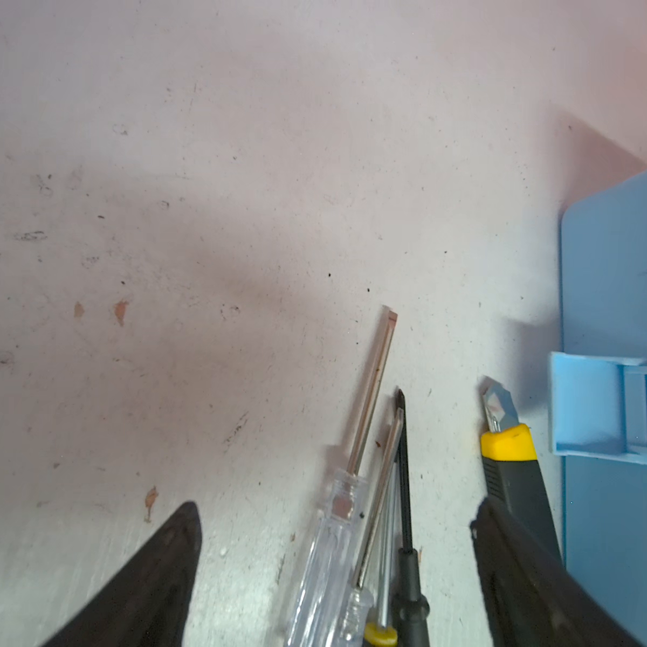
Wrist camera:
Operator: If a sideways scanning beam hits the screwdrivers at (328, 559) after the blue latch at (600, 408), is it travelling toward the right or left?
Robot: left
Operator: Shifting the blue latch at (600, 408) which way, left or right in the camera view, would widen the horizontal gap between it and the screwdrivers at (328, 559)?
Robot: right
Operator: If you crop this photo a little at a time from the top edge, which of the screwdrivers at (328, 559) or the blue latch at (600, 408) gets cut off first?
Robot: the blue latch
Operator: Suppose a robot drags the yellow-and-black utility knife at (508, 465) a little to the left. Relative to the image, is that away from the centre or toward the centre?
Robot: toward the centre
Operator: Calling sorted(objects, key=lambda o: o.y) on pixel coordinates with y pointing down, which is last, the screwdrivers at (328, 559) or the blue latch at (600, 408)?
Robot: the screwdrivers
